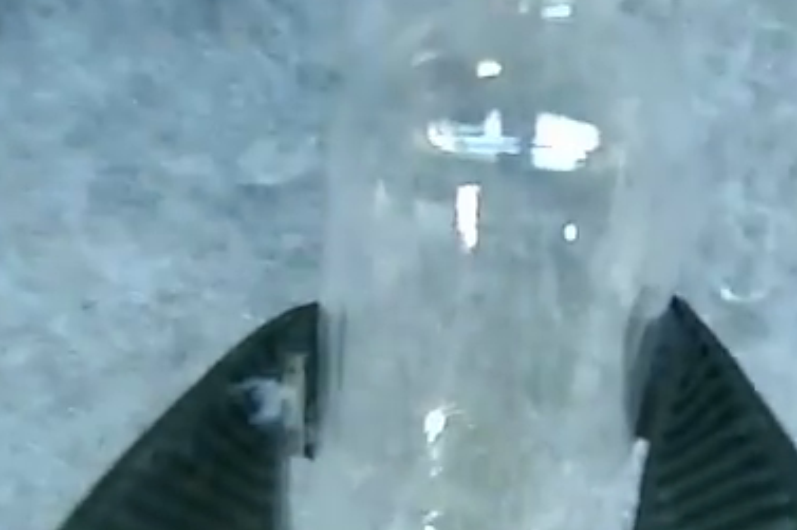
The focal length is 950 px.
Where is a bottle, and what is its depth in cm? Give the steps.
Location: (495, 260)
Edge pixels: (327, 243), (672, 276)
Span in pixels = sqrt((672 - 327)^2 + (276 - 243)^2) = 347 px
Real span ≈ 4.6 cm
Distance from the camera = focal length * real span / span in pixels = 950 * 4.6 / 347 = 12.6 cm
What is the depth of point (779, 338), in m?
0.13
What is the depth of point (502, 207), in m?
0.12
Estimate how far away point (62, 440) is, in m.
0.15
